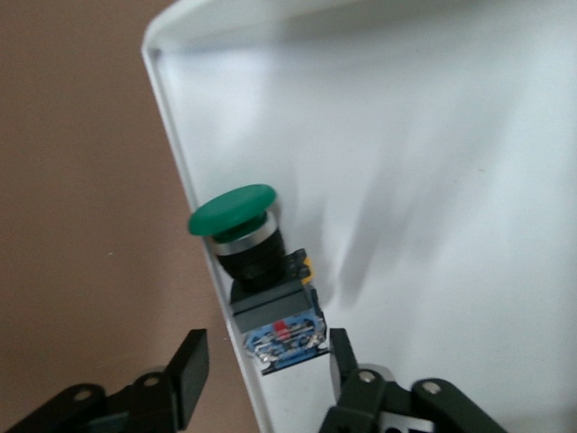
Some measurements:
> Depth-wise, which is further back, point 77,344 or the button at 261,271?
Point 77,344
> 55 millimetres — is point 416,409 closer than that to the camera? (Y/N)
N
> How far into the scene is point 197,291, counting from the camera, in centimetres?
26.6 centimetres
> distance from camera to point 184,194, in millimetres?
247 millimetres
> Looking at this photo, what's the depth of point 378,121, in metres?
0.218 metres
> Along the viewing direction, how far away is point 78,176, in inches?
9.5 inches
